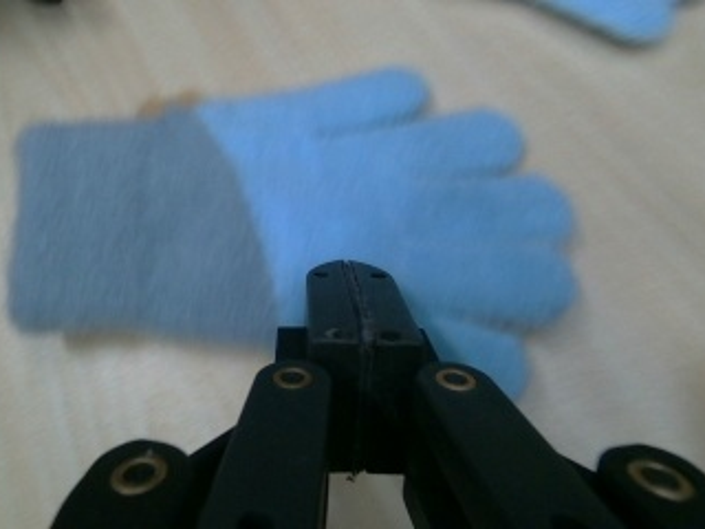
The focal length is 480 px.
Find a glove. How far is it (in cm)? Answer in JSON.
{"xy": [188, 206], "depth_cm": 13.0}
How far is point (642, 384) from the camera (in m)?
0.105
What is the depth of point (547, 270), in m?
0.114
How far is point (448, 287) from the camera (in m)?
0.105
